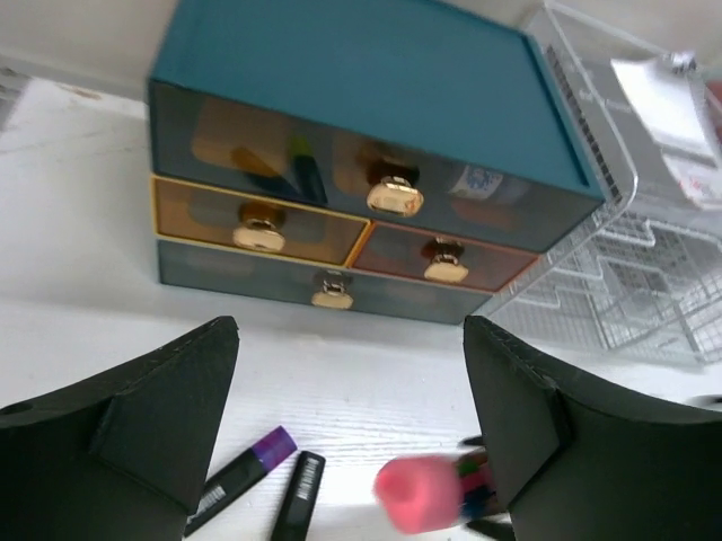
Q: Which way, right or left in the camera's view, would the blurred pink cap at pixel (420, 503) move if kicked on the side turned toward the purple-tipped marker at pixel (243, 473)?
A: right
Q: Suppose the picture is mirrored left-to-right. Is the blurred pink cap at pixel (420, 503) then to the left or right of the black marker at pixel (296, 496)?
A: left
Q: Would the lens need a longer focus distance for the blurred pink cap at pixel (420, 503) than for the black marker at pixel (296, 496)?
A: no
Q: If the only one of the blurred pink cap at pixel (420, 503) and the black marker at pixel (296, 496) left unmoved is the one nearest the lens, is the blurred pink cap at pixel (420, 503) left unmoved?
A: yes
